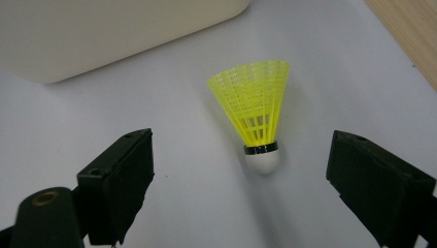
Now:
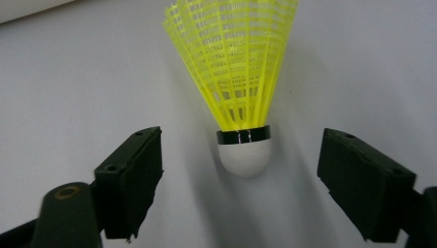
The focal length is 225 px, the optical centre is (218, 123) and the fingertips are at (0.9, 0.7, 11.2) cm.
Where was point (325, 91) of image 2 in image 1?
[313, 114]
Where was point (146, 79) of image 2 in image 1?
[188, 112]
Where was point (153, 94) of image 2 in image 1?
[193, 122]
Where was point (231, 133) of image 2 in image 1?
[254, 148]
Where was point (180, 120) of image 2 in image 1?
[215, 140]
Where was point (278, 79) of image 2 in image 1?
[280, 107]
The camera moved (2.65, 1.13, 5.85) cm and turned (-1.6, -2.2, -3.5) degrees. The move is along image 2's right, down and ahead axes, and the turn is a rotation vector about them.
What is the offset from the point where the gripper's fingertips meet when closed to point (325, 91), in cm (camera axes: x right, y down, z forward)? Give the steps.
In image 1: (313, 114)
Lens distortion: small
Corrected for the turn = (313, 114) rotated by (1.6, 2.2, 3.5) degrees = (324, 114)
Parallax in y = 114 - 91 = 23 px
Pixels from centre = 114 - 123 = -9 px
Depth = (focal length * move down - pixels from centre * move ahead) / parallax = (225 * 1.13 - (-9) * 5.85) / 23 = (254.25 - (-52.65)) / 23 = 306.9 / 23 = 13.3 cm
Right of the camera = (x - centre x) * depth / focal length = (325 - 218) * 13.3 / 225 = 6.3 cm
Down from the camera = (y - centre y) * depth / focal length = (91 - 123) * 13.3 / 225 = -1.9 cm
From the fingertips = (right, down, depth) - fingertips = (6.3, -1.9, 13.3) - (0.9, 0.7, 11.2) = (5.4, -2.6, 2.1) cm
Between the fingers? no
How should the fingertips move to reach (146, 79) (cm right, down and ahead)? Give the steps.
In image 1: (188, 112)
Lens distortion: small
Corrected for the turn = (188, 112) rotated by (1.6, 2.2, 3.5) degrees = (198, 104)
Parallax in x = 198 - 146 = 52 px
Pixels from centre = 198 - 218 = -20 px
Depth = (focal length * move right - pixels from centre * move ahead) / parallax = (225 * 2.65 - (-20) * 5.85) / 52 = (596.25 - (-117)) / 52 = 713.25 / 52 = 13.7 cm
Right of the camera = (x - centre x) * depth / focal length = (146 - 218) * 13.7 / 225 = -4.4 cm
Down from the camera = (y - centre y) * depth / focal length = (79 - 123) * 13.7 / 225 = -2.7 cm
From the fingertips = (right, down, depth) - fingertips = (-4.4, -2.7, 13.7) - (0.9, 0.7, 11.2) = (-5.3, -3.4, 2.5) cm
Between the fingers? no
